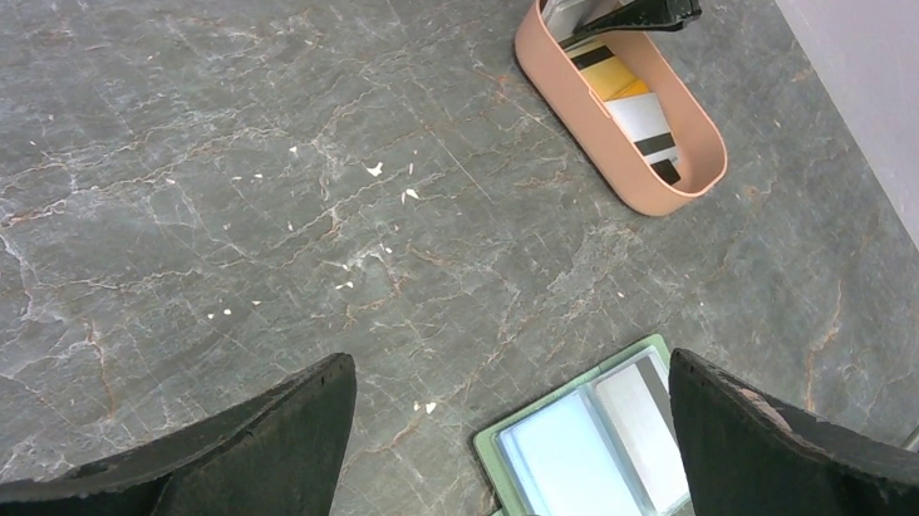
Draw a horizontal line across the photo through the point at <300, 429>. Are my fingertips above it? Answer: yes
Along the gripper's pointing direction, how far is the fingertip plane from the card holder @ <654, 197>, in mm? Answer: 224 mm
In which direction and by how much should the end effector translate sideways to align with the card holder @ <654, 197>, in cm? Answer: 10.3 cm right
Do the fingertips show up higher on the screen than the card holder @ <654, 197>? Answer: no
